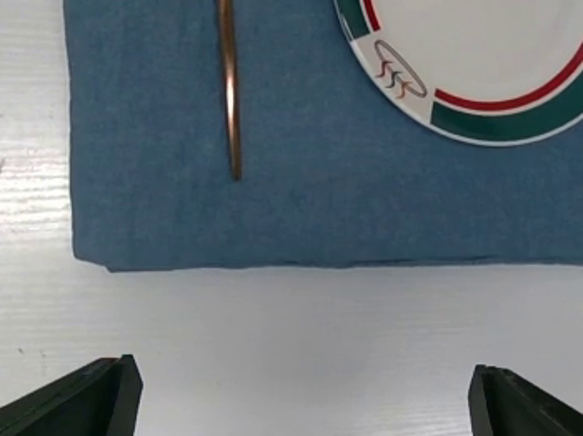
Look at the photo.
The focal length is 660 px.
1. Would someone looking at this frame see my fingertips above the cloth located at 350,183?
No.
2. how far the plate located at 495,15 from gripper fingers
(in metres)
Around 0.319 m to the plate located at 495,15.
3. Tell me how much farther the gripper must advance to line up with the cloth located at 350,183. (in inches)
8.3 in forward.
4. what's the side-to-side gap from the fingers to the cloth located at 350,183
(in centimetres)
1.8 cm right, more or less.
